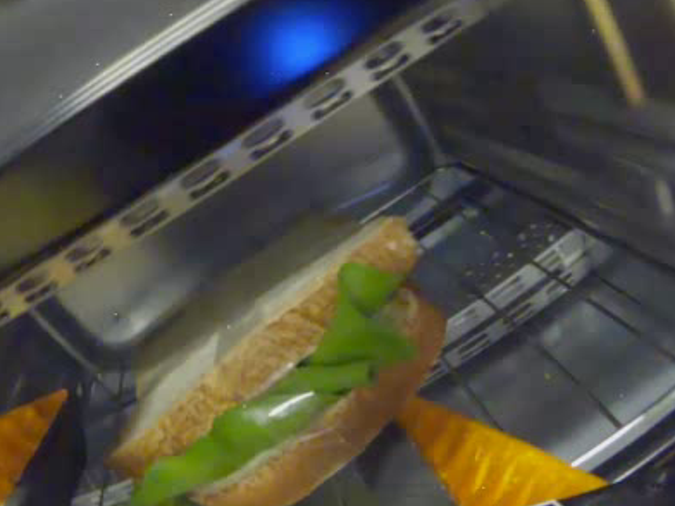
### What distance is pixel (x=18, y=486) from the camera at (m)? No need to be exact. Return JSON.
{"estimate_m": 0.09}

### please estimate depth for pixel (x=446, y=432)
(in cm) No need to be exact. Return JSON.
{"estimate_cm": 12}

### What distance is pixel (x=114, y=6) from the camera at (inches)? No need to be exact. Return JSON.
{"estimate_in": 17}

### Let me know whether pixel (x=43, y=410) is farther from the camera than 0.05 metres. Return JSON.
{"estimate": true}

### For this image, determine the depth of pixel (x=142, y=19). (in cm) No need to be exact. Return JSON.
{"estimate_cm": 44}

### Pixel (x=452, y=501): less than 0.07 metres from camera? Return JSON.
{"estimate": false}

